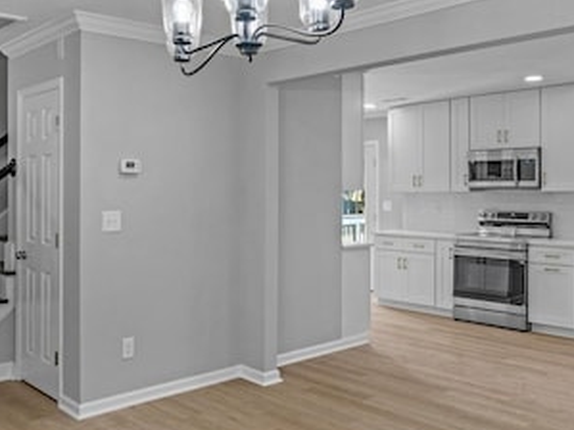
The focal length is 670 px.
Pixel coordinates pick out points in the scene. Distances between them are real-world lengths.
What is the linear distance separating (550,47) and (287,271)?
256 cm

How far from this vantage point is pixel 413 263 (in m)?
7.66

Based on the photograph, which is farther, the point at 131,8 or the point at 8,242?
the point at 8,242

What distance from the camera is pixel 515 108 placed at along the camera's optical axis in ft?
23.2

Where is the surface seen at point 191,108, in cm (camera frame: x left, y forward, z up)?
(67, 458, 74)

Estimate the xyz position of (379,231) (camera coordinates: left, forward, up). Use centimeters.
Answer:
(-106, 810, -19)

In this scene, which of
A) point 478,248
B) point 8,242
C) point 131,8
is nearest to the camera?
point 131,8

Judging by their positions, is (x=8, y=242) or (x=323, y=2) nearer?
(x=323, y=2)

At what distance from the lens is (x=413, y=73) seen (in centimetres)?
606

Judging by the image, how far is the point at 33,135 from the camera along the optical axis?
453 centimetres

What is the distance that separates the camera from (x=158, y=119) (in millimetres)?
4386

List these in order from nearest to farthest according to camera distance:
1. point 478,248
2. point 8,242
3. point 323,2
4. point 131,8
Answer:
point 323,2, point 131,8, point 8,242, point 478,248

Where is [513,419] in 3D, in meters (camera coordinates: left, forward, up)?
(-1.35, 4.28, -1.23)

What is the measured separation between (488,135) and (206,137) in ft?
12.3

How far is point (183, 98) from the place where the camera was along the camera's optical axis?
14.9 ft

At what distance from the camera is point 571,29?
332 centimetres

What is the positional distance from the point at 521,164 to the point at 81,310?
4825mm

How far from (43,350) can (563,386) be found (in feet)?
11.9

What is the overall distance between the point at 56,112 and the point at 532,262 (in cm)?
477

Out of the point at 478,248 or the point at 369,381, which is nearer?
the point at 369,381

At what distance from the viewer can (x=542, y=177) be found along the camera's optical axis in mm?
6931

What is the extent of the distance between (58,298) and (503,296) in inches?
178

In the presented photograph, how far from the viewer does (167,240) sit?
447 centimetres
